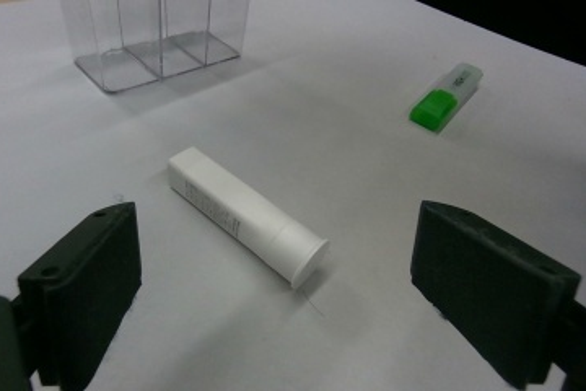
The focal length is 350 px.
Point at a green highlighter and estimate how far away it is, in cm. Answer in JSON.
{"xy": [445, 98], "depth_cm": 27.9}
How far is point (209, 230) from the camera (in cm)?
17.8
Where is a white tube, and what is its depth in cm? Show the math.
Pixel: (246, 215)
Edge pixels: (228, 232), (260, 193)
Size in the image = √((260 − 228)² + (232 − 193)²) = 50 px
Actual size ≈ 2.4 cm
Depth = focal length × actual size / size in the image = 350 × 2.4 / 50 = 16.8 cm
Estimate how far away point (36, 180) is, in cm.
18.4
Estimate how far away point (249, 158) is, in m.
0.219
